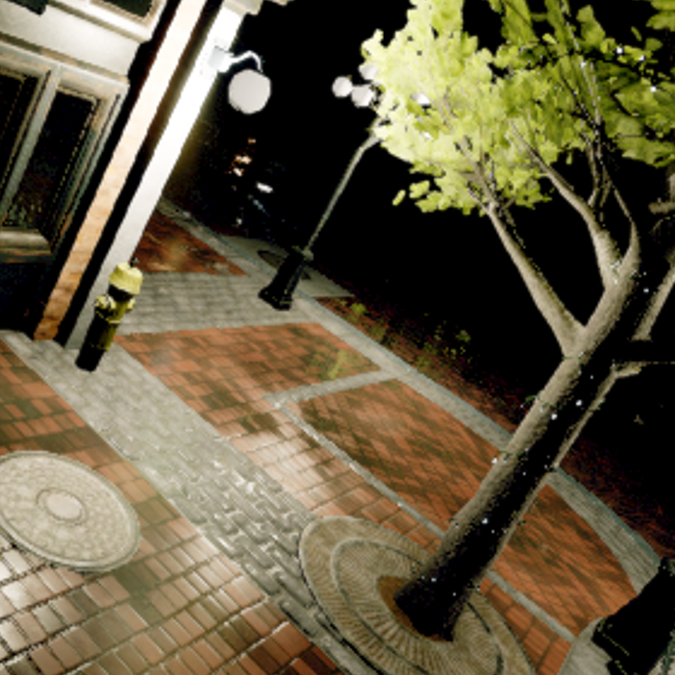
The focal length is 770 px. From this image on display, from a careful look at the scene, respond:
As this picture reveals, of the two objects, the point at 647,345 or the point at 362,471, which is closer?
the point at 647,345

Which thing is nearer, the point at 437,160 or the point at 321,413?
the point at 437,160

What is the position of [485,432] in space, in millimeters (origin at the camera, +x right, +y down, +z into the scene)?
(1791, 1226, 10820)

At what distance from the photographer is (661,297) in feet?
16.6

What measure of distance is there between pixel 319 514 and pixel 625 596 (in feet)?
12.5

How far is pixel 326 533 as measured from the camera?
6.05m

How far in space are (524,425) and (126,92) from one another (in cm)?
366

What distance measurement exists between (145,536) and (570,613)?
13.4ft

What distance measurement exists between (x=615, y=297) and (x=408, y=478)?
3429 millimetres

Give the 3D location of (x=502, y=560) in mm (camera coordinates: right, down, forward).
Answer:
(1358, 1969, 7443)

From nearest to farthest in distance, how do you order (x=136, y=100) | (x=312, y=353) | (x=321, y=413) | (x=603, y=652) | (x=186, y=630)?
1. (x=186, y=630)
2. (x=136, y=100)
3. (x=603, y=652)
4. (x=321, y=413)
5. (x=312, y=353)

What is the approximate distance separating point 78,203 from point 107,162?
43 centimetres

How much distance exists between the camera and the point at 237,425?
691 cm

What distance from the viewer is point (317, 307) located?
11.8 m

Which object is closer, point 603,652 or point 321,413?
point 603,652

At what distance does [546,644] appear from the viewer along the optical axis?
6.52 m

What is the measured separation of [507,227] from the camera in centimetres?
542

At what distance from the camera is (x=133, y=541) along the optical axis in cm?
463

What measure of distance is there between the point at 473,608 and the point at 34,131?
190 inches

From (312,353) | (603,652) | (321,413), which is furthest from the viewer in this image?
(312,353)

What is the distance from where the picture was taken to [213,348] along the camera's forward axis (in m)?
8.23

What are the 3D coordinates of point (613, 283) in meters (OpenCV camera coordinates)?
(1.58, -0.34, 5.11)

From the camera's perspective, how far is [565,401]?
5.21 meters
